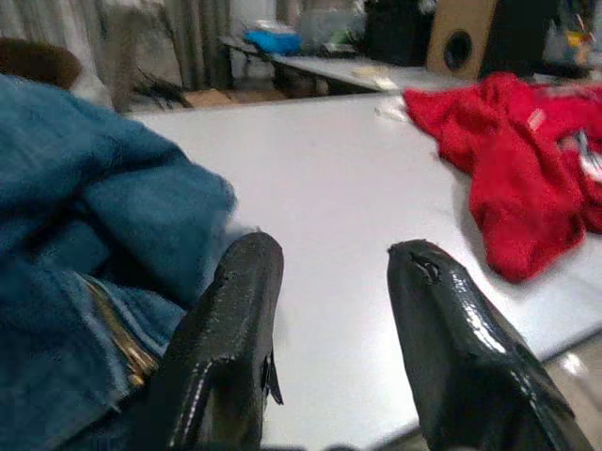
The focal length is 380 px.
**Question:** what is distance of pixel (583, 160) to the camera
**Answer:** 46.0 cm.

**Question:** Report the depth value at pixel (452, 184).
**Answer:** 46.3 cm.

**Question:** What distance is pixel (47, 176) from the camera at?
**Answer:** 20.9 cm.

